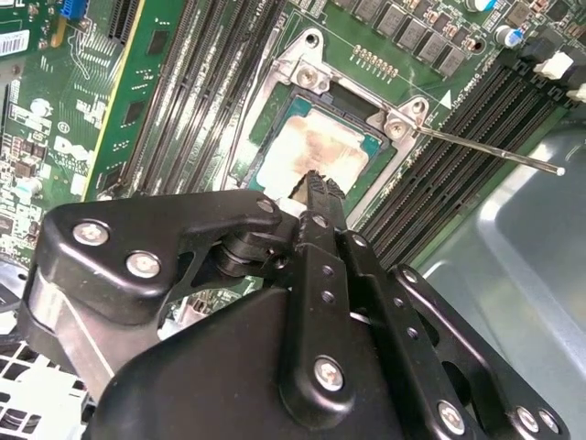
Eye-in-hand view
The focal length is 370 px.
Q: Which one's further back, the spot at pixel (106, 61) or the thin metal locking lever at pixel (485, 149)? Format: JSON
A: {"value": "spot at pixel (106, 61)"}
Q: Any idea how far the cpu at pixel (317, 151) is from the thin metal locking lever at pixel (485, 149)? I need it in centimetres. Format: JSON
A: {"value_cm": 6.9}
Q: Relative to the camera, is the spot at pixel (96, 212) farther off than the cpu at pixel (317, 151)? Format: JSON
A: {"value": false}
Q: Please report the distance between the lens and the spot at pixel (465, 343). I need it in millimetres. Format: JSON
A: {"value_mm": 100}
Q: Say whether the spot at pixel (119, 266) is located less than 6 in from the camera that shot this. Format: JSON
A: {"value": true}
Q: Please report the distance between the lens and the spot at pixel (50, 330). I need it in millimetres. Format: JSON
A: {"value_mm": 69}
